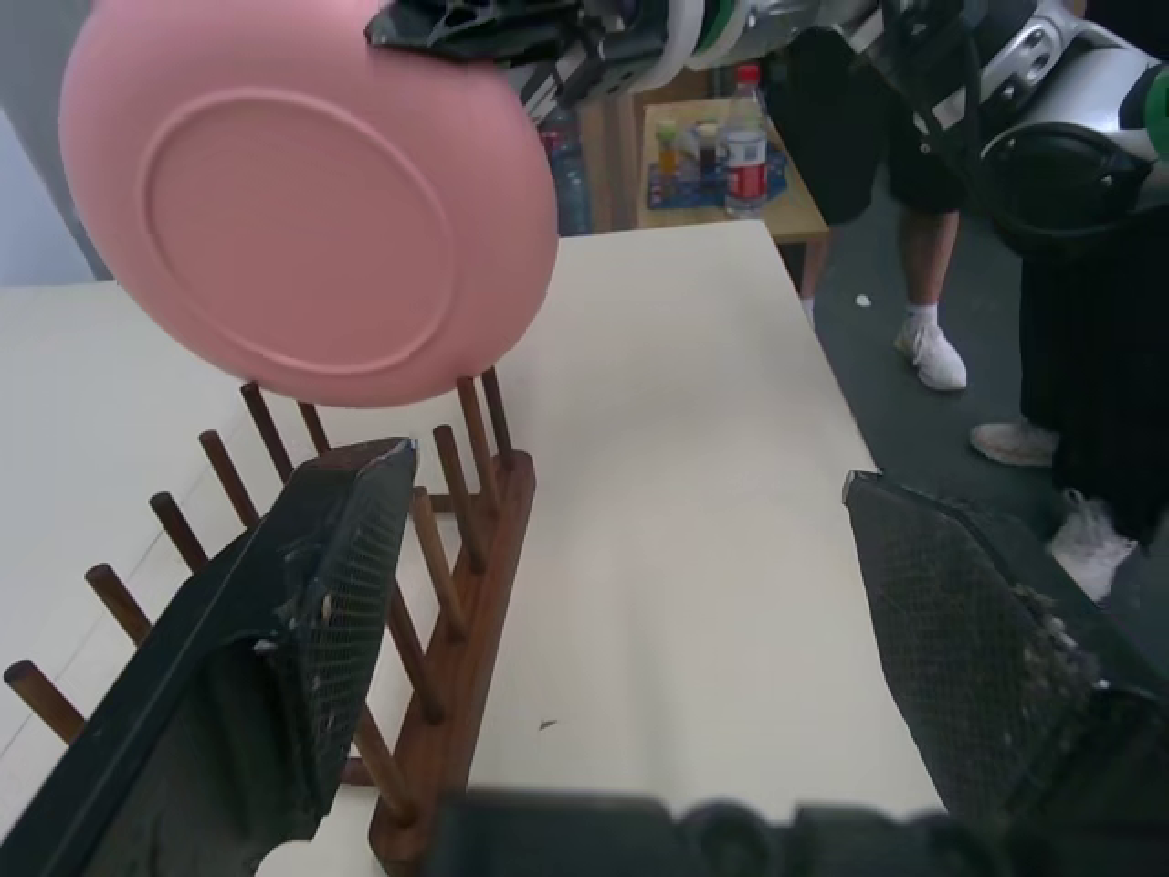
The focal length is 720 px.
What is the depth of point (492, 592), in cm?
32.4
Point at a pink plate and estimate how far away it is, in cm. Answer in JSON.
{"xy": [326, 209], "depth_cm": 23.9}
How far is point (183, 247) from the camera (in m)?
0.250
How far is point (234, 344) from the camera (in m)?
0.279
